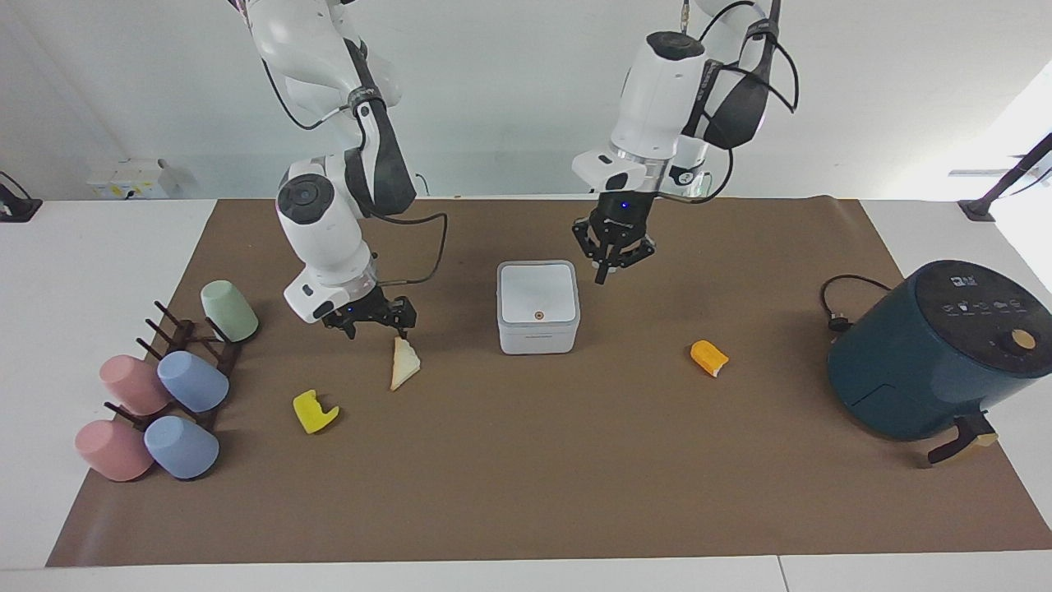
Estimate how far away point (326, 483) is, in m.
0.84
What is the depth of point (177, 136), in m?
1.77
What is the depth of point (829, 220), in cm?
121.6
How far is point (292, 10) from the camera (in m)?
0.68
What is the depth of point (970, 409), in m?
0.79
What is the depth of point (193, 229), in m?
1.16
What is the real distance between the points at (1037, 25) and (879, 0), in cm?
57.4
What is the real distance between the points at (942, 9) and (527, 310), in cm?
167.3
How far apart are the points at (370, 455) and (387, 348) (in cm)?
21.1
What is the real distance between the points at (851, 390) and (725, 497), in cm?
30.8
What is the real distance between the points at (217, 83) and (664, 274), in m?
1.53
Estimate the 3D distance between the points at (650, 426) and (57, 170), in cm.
227.6
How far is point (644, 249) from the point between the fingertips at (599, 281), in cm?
9.8
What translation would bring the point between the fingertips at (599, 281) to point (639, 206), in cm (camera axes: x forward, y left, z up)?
-12.3, -3.6, 9.7
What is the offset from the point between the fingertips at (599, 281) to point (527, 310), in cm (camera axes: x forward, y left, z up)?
10.7, 11.5, -4.9
